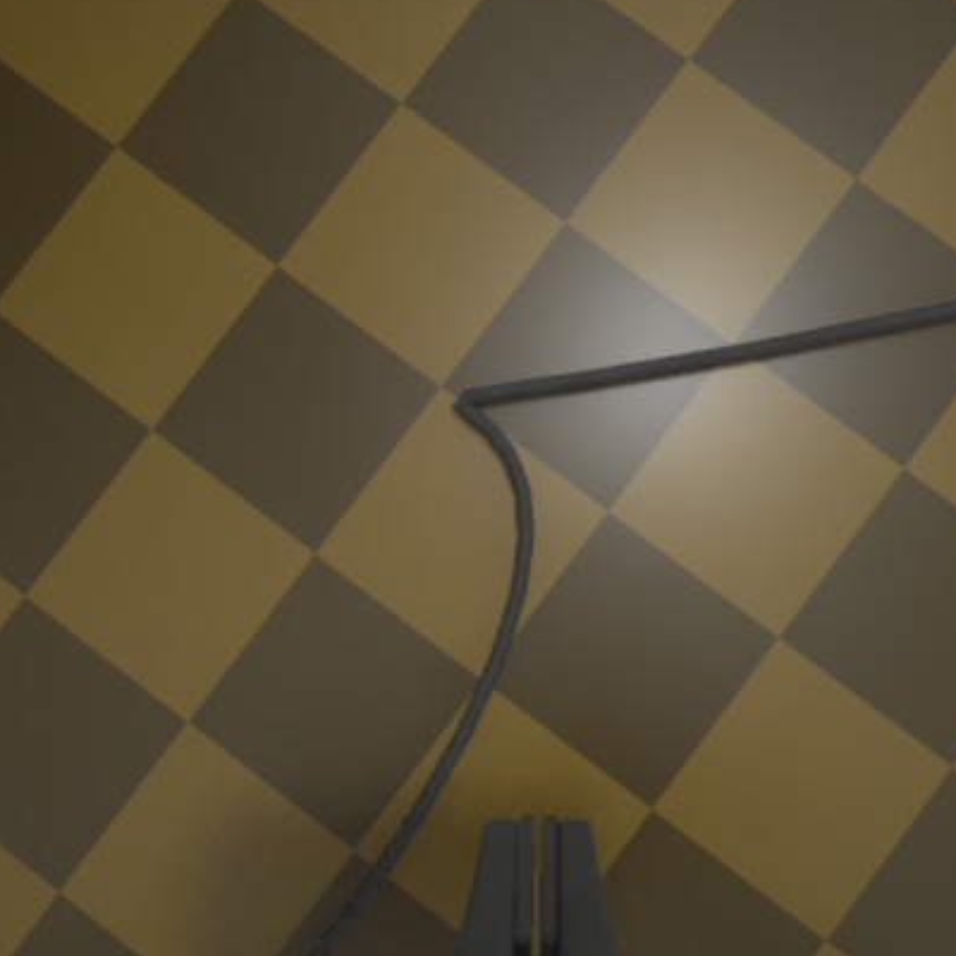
Q: TCP to the point at column 113, row 228, side/vertical/depth components (centimetres)?
A: left: 8.6 centimeters, up: 6.4 centimeters and forward: 9.6 centimeters
Q: Under 13 centimeters from my fingertips to the point at column 354, row 727?
A: yes
